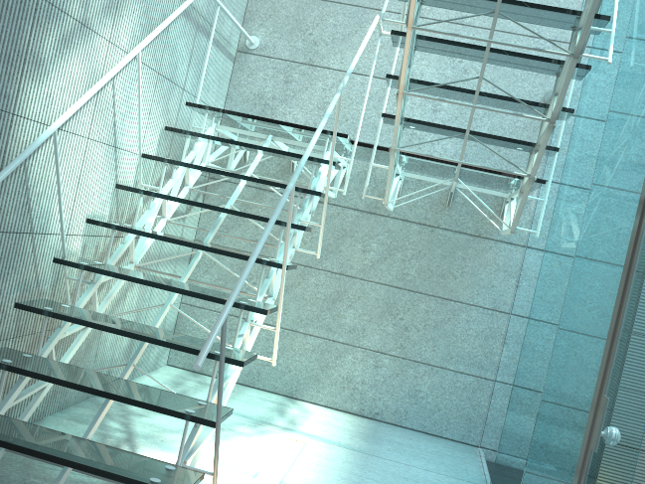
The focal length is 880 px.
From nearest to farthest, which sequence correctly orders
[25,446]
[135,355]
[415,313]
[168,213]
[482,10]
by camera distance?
[25,446] < [135,355] < [482,10] < [168,213] < [415,313]

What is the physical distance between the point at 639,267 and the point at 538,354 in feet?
4.90

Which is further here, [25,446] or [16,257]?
[16,257]

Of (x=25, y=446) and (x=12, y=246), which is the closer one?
(x=25, y=446)

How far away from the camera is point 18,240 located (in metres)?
3.13

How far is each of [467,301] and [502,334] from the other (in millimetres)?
274

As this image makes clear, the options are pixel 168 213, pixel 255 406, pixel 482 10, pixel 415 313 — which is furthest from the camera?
pixel 415 313

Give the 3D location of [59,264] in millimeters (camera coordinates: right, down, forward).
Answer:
(-1073, 93, 3527)

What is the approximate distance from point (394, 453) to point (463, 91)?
1904 mm

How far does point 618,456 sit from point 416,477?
2.28 metres

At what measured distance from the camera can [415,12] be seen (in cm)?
346

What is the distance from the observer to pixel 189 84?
4683 millimetres

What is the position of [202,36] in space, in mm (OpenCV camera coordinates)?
(-650, -1112, 4718)

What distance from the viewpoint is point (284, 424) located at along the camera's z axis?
4.68m

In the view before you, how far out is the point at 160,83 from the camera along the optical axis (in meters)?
4.23

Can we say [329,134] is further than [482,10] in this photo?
Yes

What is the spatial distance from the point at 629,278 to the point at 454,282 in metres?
2.93

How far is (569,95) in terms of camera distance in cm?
435

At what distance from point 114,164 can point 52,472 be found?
1406 millimetres

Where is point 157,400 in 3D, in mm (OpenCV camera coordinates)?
(-519, 497, 2748)

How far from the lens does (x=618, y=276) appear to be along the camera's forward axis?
2.53m

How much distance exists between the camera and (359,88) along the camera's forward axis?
17.6ft

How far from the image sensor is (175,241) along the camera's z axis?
3393 mm
